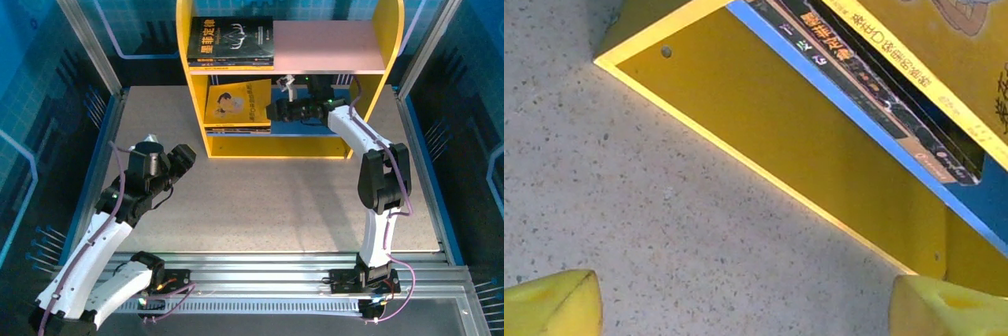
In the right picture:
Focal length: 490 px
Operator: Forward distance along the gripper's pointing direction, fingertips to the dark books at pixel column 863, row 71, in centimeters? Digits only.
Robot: 18.2
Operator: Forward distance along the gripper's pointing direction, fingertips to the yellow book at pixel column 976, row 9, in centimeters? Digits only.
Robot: 21.1
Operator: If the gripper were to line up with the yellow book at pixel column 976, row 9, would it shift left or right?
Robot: right
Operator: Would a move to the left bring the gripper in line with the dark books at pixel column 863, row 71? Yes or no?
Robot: No
